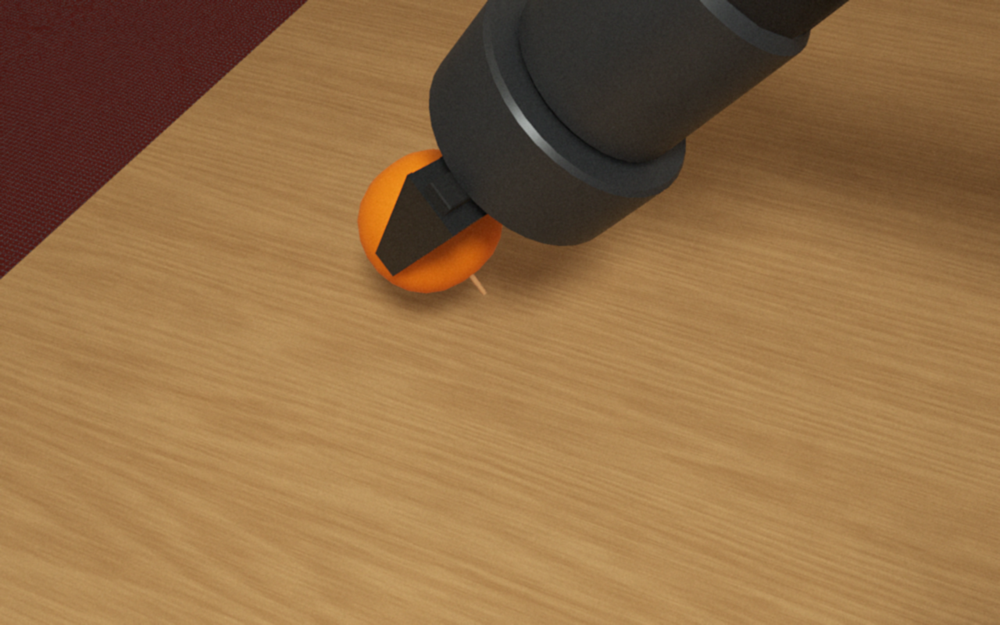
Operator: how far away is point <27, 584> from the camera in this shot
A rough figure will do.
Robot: 29 centimetres.
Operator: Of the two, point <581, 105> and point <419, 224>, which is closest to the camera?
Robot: Point <581, 105>.
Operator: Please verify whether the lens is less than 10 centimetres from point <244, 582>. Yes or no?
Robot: No.
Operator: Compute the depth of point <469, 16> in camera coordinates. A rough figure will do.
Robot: 58 centimetres.
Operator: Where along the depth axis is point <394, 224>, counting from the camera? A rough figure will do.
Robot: 25 centimetres.
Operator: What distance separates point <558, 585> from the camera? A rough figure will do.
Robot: 29 centimetres.
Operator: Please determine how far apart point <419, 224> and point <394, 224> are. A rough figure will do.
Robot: 2 centimetres.
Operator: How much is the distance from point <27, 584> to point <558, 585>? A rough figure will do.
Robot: 22 centimetres.
